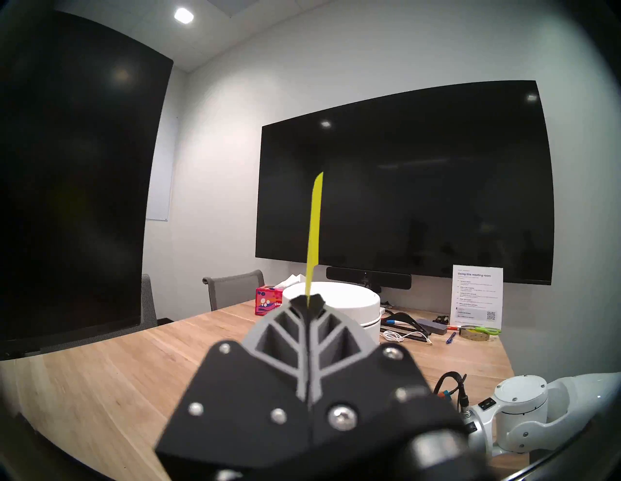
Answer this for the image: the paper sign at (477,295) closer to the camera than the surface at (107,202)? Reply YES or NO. NO.
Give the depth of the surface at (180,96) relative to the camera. I'd estimate 2.55 meters.
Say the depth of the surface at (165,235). 2.55 meters.
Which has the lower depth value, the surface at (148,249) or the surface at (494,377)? The surface at (494,377) is nearer the lens.
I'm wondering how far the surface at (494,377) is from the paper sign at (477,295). ~0.48 meters
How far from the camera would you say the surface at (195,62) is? Close to 2.41 meters.
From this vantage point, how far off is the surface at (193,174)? 2.33 meters, roughly.
